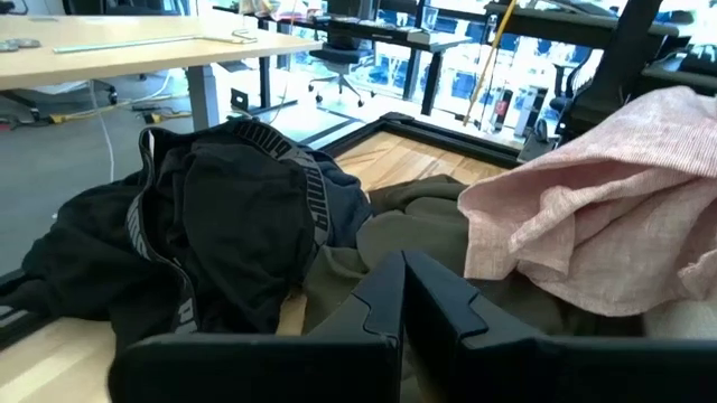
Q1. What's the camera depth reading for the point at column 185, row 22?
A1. 1.46m

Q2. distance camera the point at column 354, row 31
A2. 2.04m

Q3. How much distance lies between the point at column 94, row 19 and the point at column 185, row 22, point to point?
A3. 0.31m

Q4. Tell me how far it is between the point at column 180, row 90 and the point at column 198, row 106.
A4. 2.03m

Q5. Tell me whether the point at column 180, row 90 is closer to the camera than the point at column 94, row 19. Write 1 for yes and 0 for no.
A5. 0

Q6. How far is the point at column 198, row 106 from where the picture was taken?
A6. 1.50m

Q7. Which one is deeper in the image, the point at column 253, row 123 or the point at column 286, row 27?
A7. the point at column 286, row 27

